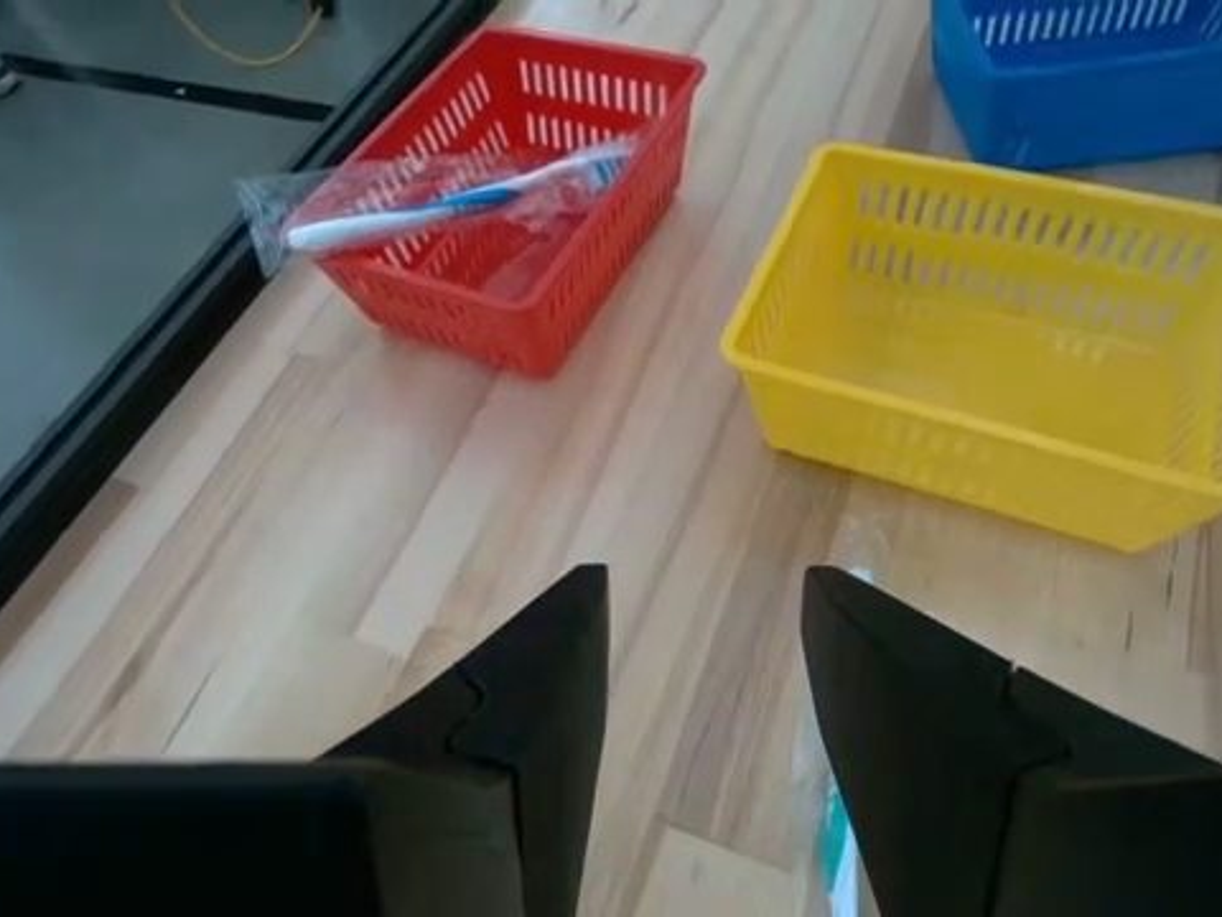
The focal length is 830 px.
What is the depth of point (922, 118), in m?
0.391
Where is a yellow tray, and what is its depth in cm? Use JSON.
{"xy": [1011, 329], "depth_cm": 31.1}
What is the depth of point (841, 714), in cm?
9.1
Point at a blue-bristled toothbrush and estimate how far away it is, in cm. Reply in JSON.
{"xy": [479, 202], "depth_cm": 32.1}
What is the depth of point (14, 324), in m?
1.663
